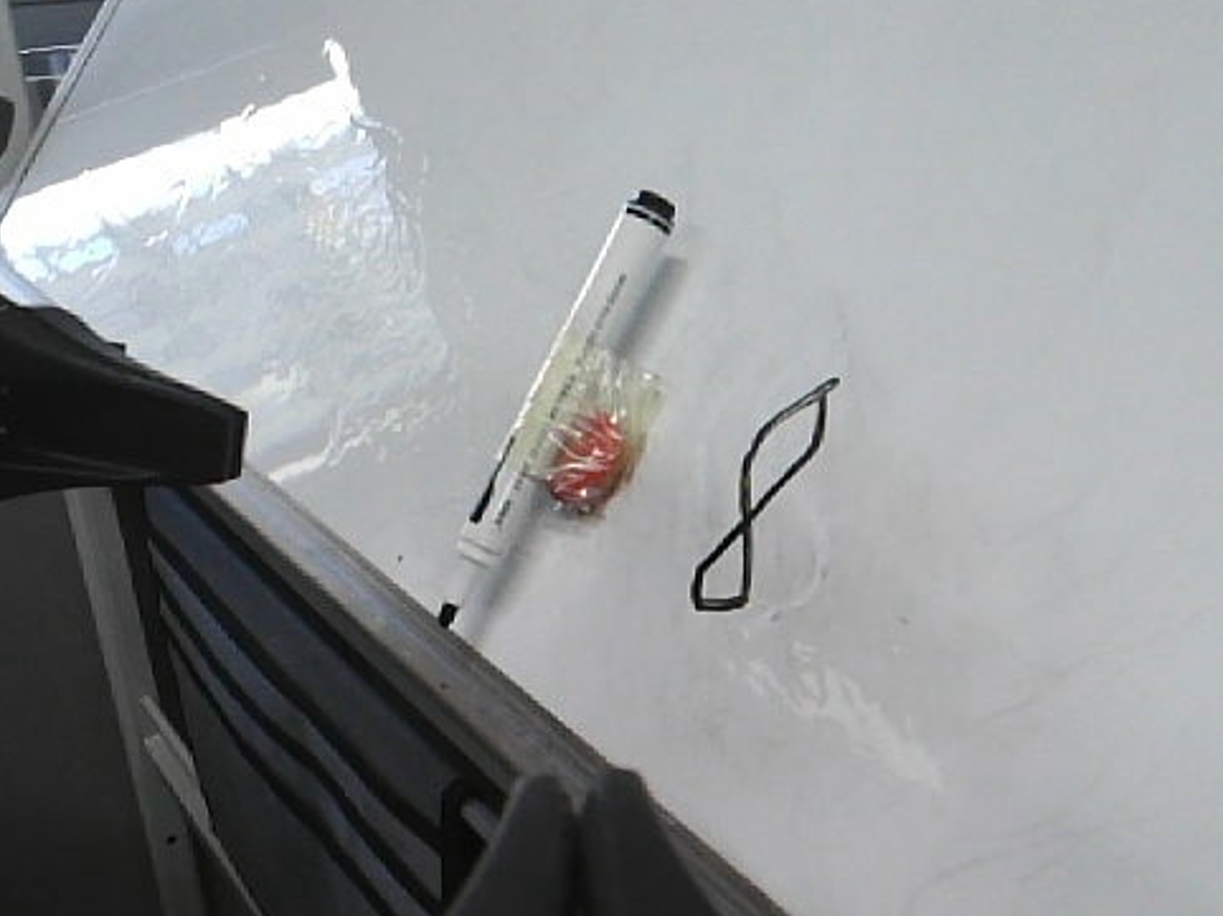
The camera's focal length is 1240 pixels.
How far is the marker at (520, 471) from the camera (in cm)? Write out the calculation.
Real span ≈ 14.6 cm
Endpoints: (442, 625), (661, 196)
Apparent span = √((661 - 442)² + (625 - 196)²) = 482 px
Distance from the camera = focal length · real span / apparent span = 1240 · 14.6 / 482 = 37.6 cm
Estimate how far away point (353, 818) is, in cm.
58.5
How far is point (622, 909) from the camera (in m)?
0.09
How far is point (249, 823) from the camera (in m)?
0.78
